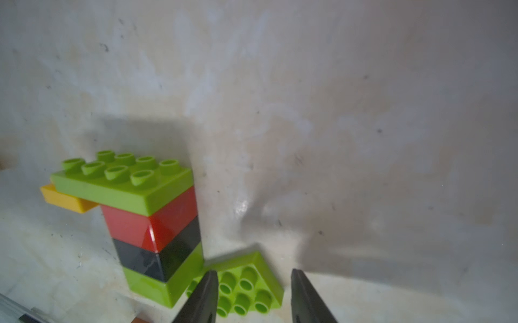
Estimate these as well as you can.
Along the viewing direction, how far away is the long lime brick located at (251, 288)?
10.4cm.
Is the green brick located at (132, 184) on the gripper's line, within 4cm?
No.
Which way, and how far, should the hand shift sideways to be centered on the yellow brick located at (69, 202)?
Left: 10.4cm.
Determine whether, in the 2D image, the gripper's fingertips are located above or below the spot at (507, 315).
Above.
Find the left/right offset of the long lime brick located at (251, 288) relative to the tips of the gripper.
Left: 0.3cm.
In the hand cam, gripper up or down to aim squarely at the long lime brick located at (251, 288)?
Down.
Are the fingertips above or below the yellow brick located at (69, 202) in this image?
Below.
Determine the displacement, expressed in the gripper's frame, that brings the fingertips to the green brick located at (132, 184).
Left: 6.1cm, up: 4.3cm, forward: 1.3cm.
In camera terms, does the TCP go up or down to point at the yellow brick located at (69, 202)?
Up.
